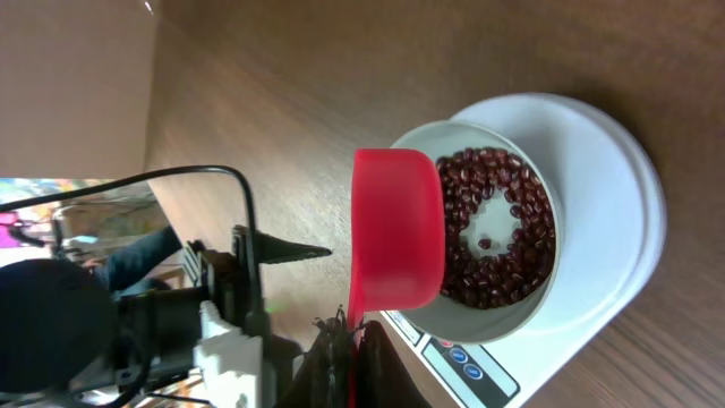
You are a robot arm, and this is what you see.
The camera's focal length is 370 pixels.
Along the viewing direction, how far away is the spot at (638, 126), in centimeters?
20.3cm
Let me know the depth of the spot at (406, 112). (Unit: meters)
0.319m
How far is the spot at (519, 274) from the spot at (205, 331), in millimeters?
197mm
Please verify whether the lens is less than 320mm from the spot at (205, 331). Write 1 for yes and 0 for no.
1
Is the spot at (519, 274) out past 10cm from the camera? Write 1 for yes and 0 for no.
1
